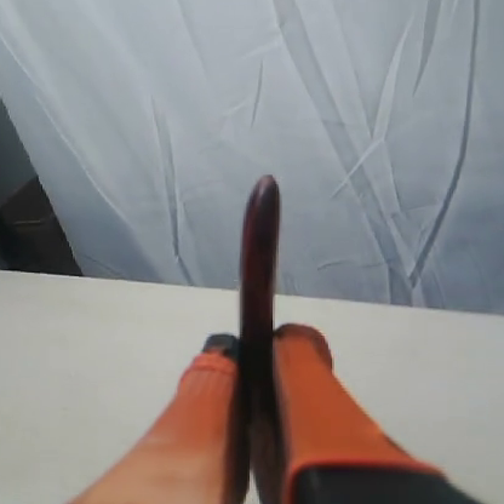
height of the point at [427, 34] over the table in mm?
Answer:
153
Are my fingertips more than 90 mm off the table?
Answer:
Yep
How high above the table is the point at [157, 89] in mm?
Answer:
148
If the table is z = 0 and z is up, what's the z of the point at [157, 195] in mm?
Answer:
28
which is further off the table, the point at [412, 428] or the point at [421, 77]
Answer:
point at [421, 77]
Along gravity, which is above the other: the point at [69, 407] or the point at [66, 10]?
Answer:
point at [66, 10]
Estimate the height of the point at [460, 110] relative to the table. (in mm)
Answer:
92
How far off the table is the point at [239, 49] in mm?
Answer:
170
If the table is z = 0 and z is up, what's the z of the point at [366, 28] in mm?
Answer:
166
